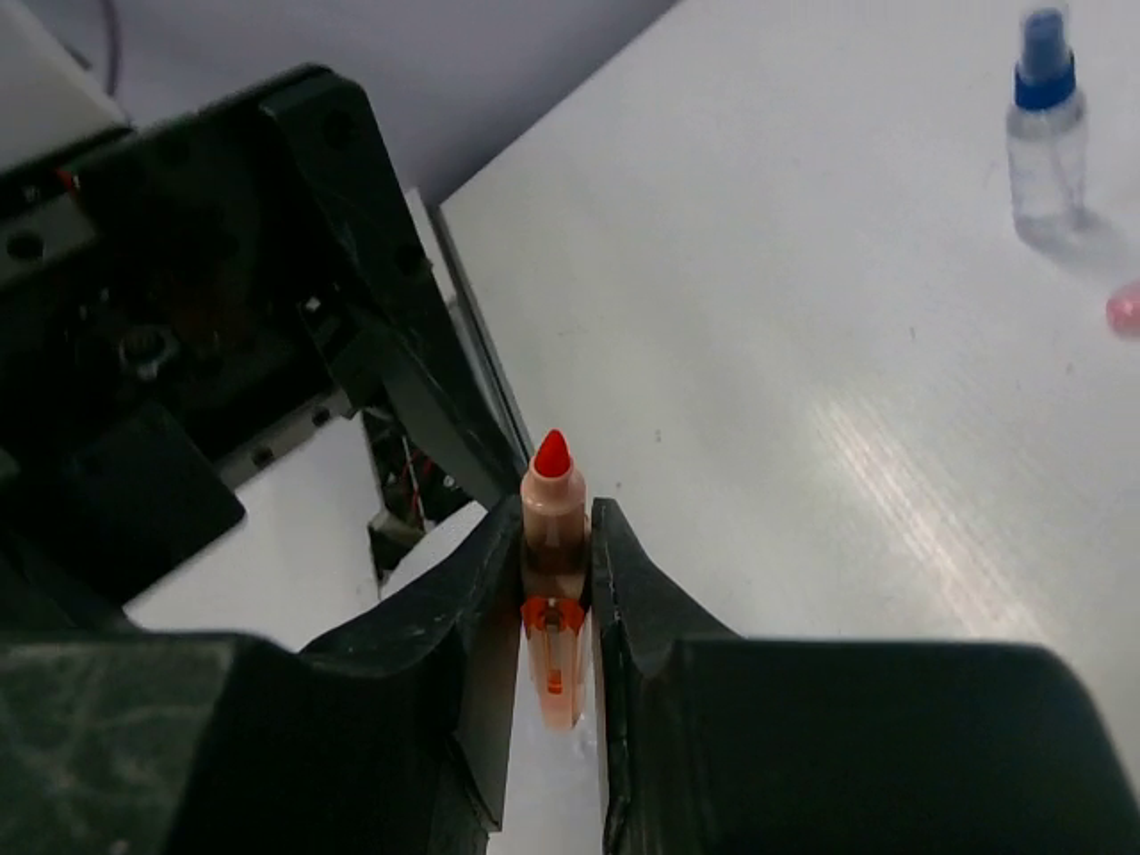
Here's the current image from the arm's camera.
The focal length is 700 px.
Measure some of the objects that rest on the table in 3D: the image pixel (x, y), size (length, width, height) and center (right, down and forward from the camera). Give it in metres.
1. clear spray bottle: [1046, 120], [0.030, 0.020, 0.121], [0.224, -0.133, 0.320] m

